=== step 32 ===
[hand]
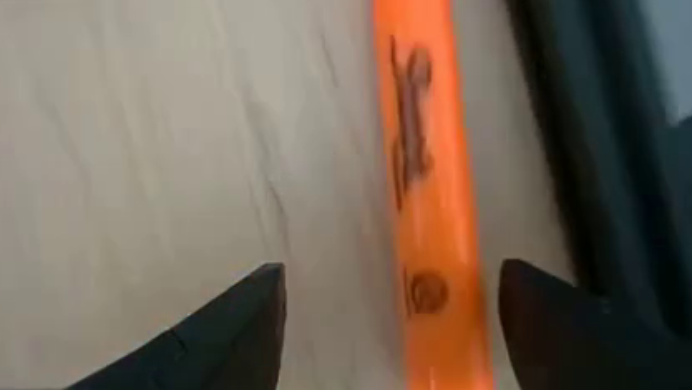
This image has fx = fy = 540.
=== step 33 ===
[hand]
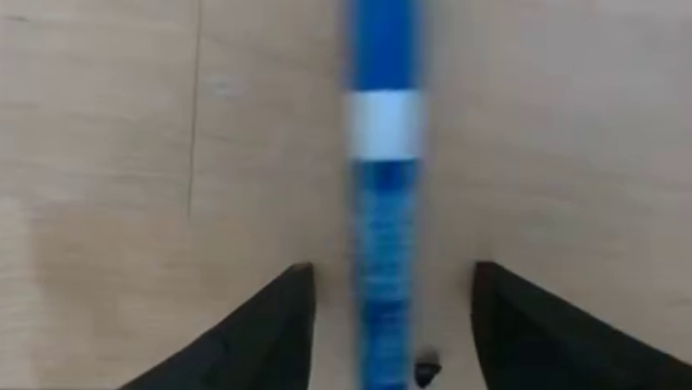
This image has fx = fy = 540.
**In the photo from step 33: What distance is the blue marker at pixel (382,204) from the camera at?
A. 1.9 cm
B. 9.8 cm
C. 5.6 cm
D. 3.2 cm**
B. 9.8 cm

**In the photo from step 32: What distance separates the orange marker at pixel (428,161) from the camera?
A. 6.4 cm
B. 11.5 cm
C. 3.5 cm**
B. 11.5 cm

